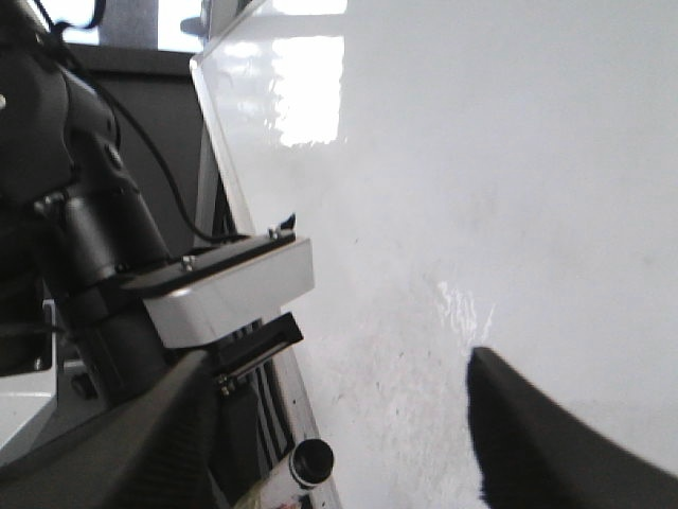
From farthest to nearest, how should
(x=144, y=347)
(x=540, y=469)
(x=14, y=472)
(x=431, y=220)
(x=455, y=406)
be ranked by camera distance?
(x=431, y=220)
(x=455, y=406)
(x=144, y=347)
(x=14, y=472)
(x=540, y=469)

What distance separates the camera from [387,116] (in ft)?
1.601

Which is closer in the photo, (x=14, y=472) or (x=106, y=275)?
(x=14, y=472)

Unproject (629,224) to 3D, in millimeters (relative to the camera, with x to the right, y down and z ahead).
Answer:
(175, -12, 319)

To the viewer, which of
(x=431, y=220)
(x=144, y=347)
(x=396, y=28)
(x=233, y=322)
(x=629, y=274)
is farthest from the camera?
(x=396, y=28)

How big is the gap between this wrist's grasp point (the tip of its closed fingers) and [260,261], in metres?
0.090

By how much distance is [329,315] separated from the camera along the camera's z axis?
0.425m

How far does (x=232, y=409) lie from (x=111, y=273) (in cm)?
8.1

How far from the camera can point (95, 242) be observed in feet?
0.745

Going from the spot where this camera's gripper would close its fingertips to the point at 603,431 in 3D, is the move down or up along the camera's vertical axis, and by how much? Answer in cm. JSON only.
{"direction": "down", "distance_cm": 6.9}

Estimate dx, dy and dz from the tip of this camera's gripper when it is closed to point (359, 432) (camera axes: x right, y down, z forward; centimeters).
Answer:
(1.1, 9.9, 24.5)

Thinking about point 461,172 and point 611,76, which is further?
point 461,172

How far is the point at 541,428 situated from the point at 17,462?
14.9 cm

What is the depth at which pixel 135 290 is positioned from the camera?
205 mm

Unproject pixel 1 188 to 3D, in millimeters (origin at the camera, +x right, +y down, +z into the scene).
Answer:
(-149, -24, 229)

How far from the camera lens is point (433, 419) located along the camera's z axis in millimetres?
337

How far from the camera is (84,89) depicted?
0.246m

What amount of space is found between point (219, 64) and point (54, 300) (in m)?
0.578

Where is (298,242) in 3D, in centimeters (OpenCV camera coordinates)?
(-1.8, 0.0, 20.9)

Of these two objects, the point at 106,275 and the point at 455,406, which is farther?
the point at 455,406

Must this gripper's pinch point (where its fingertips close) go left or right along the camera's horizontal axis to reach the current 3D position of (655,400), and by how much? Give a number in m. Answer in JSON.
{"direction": "right", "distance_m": 0.163}

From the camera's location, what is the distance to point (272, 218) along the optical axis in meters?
0.524

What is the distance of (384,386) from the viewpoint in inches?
14.47

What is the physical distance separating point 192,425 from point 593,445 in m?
0.067

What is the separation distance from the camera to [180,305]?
0.187 metres

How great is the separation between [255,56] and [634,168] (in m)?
0.505

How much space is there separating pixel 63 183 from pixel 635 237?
0.310 metres
